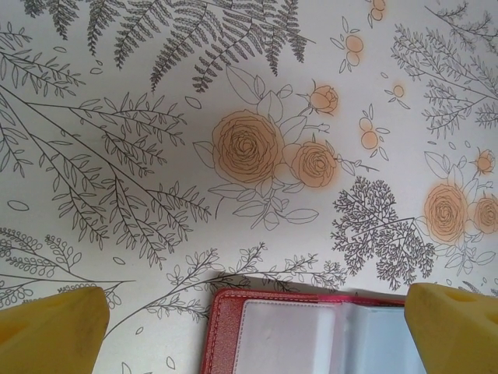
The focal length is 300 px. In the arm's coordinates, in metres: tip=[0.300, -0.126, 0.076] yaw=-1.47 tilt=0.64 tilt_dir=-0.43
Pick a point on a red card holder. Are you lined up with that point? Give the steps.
Red card holder: at (227, 309)
Where the gripper would land if lowered vertically: (212, 267)
Offset right in the picture: about 0.007 m
Offset up in the picture: about -0.020 m
Picture right, in the arm's axes = (cos(yaw), sin(yaw)) = (cos(-1.47), sin(-1.47)) = (0.101, -0.995)
Picture up, in the arm's axes = (-sin(yaw), cos(yaw)) = (0.995, 0.101)
Move = offset right * picture right + offset up * picture up = 0.007 * (0.101, -0.995) + (-0.020) * (0.995, 0.101) = (-0.019, -0.009) m
Target = tip + move = (0.300, -0.126) + (-0.019, -0.009) = (0.281, -0.135) m
Distance to move = sqrt((-0.019)^2 + (-0.009)^2) = 0.021 m
Lined up (within 0.02 m)? 0.021 >= 0.02, so no
